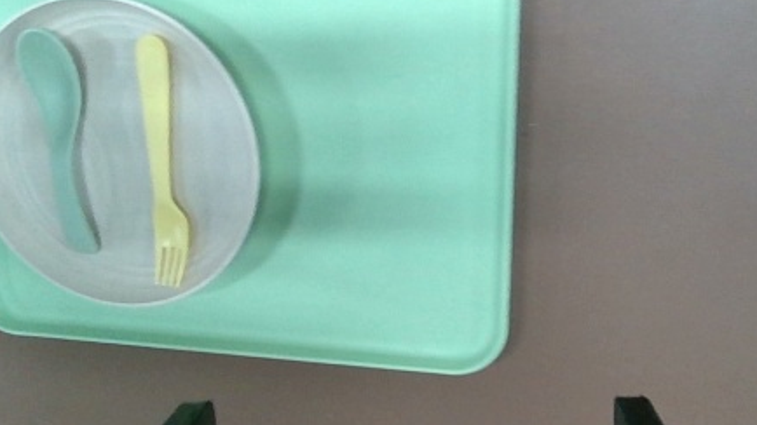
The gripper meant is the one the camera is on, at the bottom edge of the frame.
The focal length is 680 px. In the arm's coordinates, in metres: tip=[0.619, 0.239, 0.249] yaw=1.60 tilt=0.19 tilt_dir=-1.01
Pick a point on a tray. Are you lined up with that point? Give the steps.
Tray: pixel (405, 182)
Where the gripper would land: (507, 177)
Gap right in the picture ≈ -0.063 m
Gap up in the picture ≈ -0.005 m
Picture right, in the arm's axes = (cos(yaw), sin(yaw)) = (cos(1.60), sin(1.60)) = (-0.029, 1.000)
Picture up, in the arm's axes = (-sin(yaw), cos(yaw)) = (-1.000, -0.029)
Move = gap right × picture right + gap up × picture up = -0.063 × (-0.029, 1.000) + (-0.005) × (-1.000, -0.029) = (0.007, -0.063) m
Goal = tip + move = (0.619, 0.239) + (0.007, -0.063) = (0.626, 0.176) m
Length of the move = √(0.007² + (-0.063)²) = 0.063 m
Lined up (within 0.02 m)? 0.063 ≥ 0.02, so no
